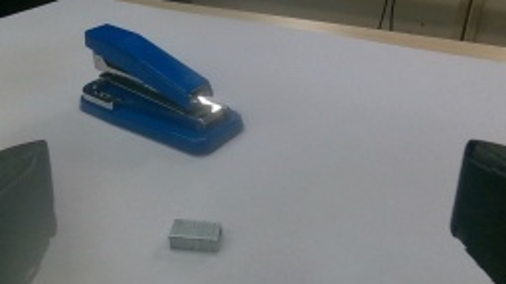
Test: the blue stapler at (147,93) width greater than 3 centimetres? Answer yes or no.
yes
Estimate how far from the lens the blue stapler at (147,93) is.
30.7 centimetres
